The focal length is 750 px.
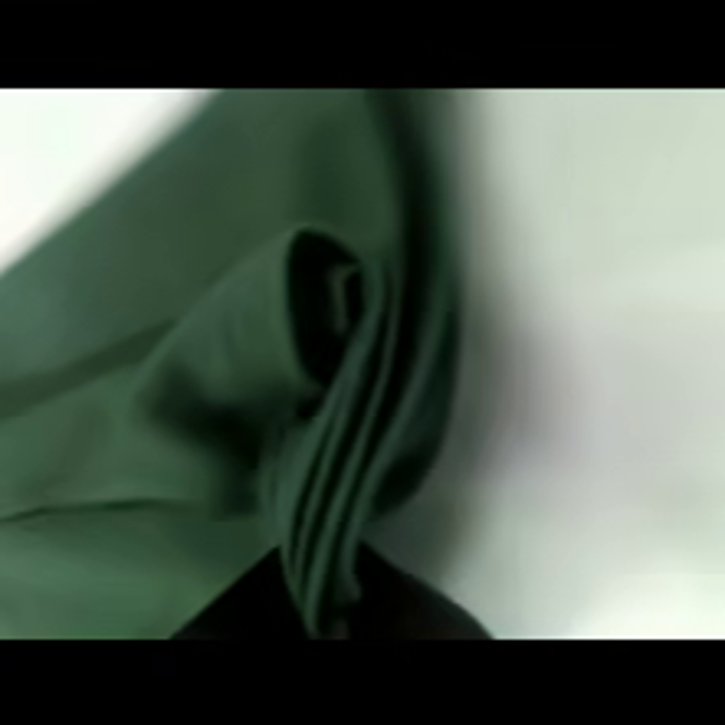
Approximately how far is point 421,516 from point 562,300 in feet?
0.215

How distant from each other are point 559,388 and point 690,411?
2.6 cm

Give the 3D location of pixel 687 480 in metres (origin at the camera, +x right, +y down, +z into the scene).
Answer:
(0.065, 0.024, 0.155)

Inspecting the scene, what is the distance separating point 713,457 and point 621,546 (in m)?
0.031

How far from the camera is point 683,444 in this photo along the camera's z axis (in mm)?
153

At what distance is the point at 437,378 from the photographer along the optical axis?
17.2 centimetres

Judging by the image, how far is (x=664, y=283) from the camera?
0.478ft

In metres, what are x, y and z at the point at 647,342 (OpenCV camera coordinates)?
(0.055, -0.004, 0.151)

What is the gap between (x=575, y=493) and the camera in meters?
0.172

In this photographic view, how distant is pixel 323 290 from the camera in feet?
0.609

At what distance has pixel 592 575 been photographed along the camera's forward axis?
17.7 centimetres

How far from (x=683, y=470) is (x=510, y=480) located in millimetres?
37

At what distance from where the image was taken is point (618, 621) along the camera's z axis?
0.176 meters

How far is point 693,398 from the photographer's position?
14.9 centimetres

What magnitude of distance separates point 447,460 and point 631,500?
4.1 cm

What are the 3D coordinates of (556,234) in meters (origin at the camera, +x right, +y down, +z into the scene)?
(0.039, -0.026, 0.156)

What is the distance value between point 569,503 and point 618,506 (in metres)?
0.011

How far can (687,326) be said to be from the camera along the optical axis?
14.6 centimetres
